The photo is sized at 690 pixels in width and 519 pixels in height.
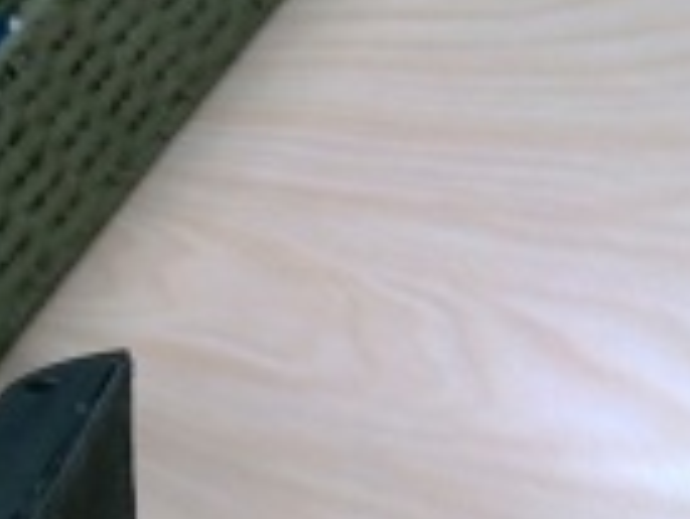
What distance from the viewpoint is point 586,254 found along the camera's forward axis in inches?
10.61

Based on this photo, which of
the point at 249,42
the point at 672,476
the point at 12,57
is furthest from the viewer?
the point at 249,42

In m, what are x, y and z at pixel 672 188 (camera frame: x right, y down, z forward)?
(0.079, -0.017, 0.267)

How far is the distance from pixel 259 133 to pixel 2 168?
9.3cm

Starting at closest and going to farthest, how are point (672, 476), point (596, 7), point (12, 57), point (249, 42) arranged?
point (672, 476) → point (596, 7) → point (12, 57) → point (249, 42)

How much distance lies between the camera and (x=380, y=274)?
31.1cm

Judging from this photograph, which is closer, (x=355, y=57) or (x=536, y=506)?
(x=536, y=506)

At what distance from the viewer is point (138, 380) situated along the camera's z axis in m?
0.35

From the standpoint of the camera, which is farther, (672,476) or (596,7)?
(596,7)

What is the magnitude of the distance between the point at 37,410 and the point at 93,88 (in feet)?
1.13

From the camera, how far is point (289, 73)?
420mm

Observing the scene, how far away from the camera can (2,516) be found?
0.233 ft

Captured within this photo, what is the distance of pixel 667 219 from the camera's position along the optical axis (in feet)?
0.86

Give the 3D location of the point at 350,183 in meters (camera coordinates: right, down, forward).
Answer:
(0.001, -0.023, 0.348)

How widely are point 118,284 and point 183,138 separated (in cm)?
7.4

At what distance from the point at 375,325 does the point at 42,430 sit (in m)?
0.21

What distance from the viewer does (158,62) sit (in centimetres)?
43.2

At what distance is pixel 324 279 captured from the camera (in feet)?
1.06

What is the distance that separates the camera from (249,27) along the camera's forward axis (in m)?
0.45

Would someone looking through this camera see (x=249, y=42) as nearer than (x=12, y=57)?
No

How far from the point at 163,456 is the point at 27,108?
6.08 inches

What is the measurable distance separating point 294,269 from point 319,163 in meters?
0.05

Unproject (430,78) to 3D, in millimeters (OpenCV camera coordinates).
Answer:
(28, -58, 362)
